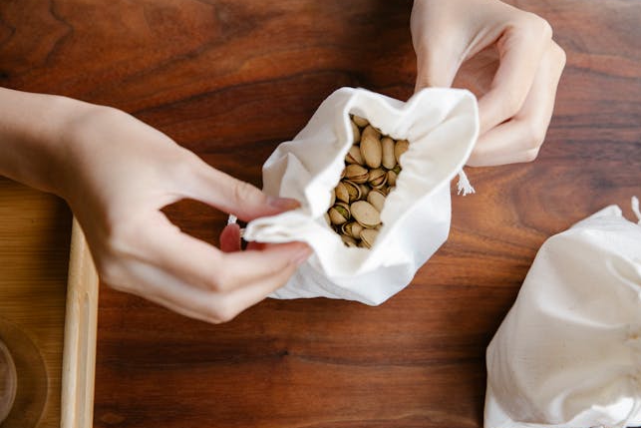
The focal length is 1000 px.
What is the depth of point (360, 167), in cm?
51.3
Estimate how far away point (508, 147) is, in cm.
53.3
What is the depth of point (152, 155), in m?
0.472
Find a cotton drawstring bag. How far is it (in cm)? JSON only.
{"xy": [403, 206], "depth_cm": 46.2}
